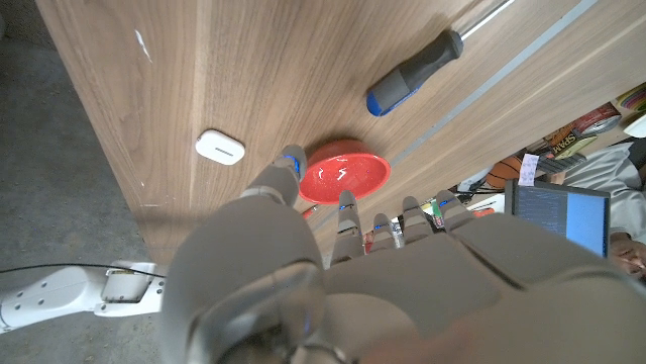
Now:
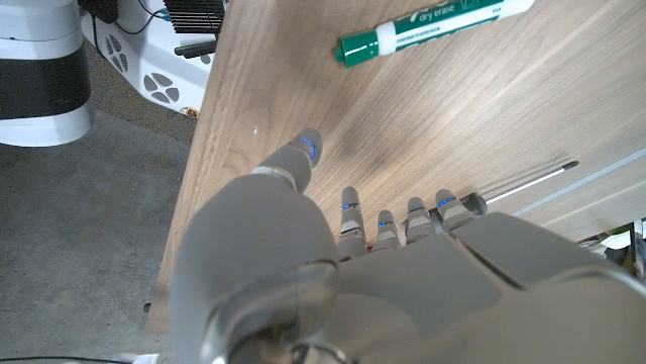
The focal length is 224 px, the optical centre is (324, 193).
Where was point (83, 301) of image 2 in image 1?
[92, 241]
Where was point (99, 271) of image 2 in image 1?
[100, 214]
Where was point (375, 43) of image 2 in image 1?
out of view
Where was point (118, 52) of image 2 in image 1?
out of view
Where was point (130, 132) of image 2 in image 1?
hidden
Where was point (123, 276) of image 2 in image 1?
[125, 217]
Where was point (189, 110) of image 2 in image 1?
hidden
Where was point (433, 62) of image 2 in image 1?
out of view
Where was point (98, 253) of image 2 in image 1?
[95, 197]
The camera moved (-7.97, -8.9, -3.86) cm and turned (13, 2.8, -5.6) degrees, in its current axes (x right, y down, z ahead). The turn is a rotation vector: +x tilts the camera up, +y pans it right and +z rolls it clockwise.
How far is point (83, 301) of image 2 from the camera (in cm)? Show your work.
Match in image 1: (92, 241)
Lens distortion: small, but non-square pixels can throw off triangulation
Depth by eye ≈ 76.0 cm
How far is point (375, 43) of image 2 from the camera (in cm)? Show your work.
Match in image 1: out of view, so can't triangulate
Depth by eye ≈ 14.7 cm
